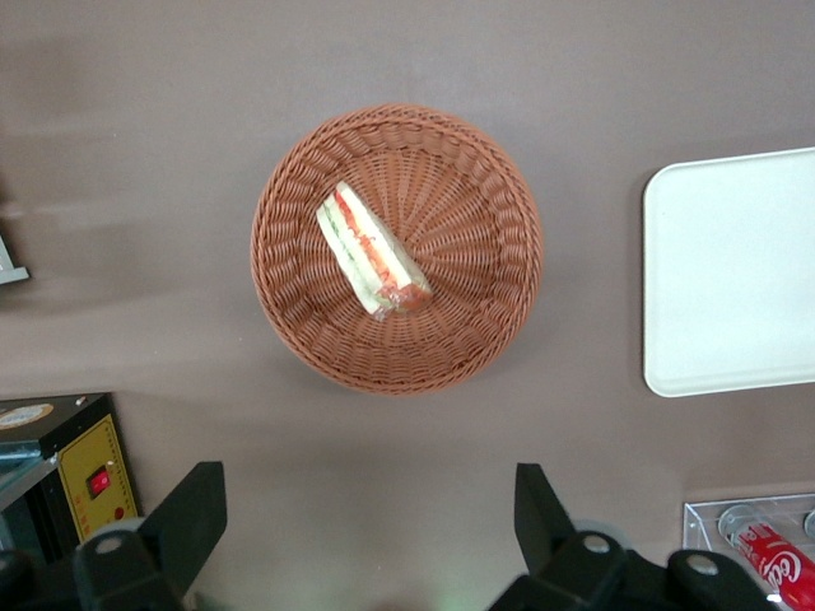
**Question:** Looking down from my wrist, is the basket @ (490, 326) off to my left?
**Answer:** no

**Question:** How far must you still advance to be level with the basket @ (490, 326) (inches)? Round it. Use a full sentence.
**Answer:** The axial distance from the jaws to the basket @ (490, 326) is 14 in.

